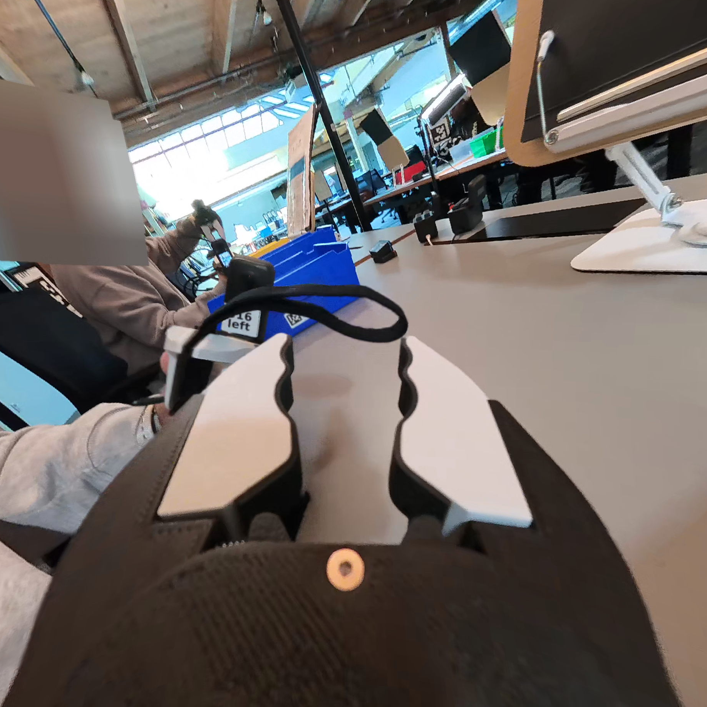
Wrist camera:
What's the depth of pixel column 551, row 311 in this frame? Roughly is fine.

31 cm

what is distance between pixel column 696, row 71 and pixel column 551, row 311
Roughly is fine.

18 cm

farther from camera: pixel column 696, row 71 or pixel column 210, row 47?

pixel column 210, row 47

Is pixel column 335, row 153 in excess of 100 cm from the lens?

yes

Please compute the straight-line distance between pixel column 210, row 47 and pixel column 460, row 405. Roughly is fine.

660 cm

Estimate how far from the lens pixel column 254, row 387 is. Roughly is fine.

10 cm

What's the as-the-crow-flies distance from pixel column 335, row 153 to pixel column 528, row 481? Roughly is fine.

180 cm

